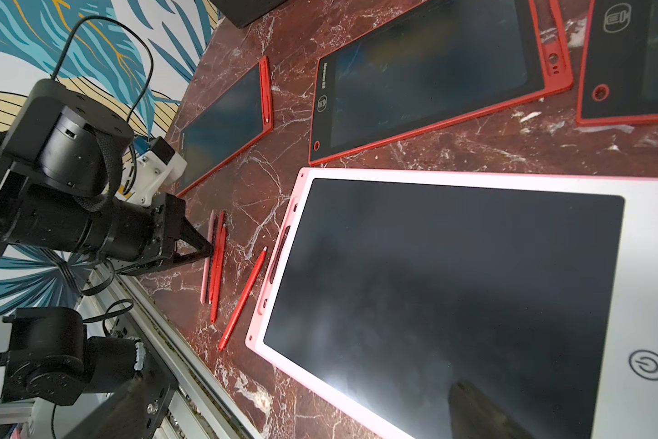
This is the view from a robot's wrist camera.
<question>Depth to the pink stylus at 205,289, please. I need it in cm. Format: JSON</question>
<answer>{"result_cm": 39.3}</answer>
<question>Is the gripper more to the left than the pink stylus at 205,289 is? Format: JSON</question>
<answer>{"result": false}</answer>
